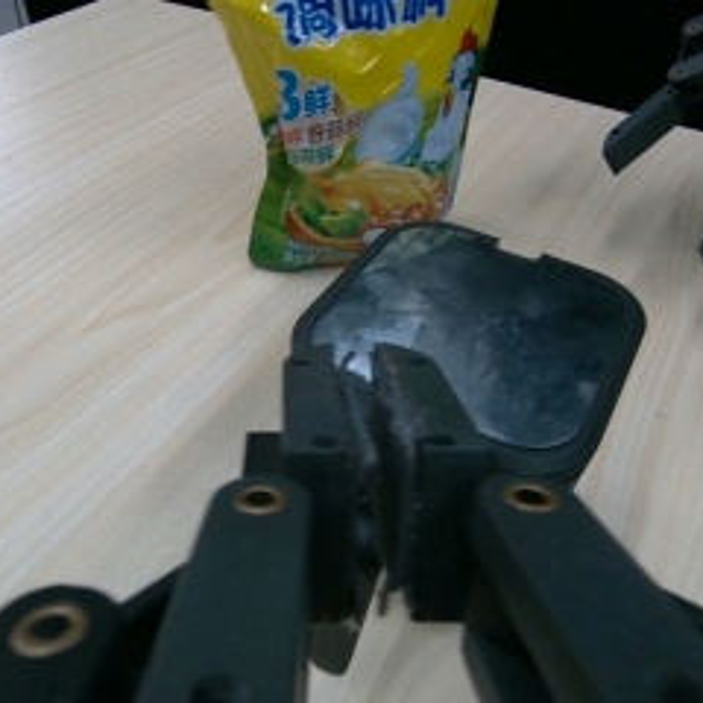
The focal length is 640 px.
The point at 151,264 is 0.0 cm above the table.
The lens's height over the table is 19.5 cm.
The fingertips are 10.9 cm off the table.
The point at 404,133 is 7.2 cm above the table.
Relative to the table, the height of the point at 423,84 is 9.0 cm.
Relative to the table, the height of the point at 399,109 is 8.2 cm.
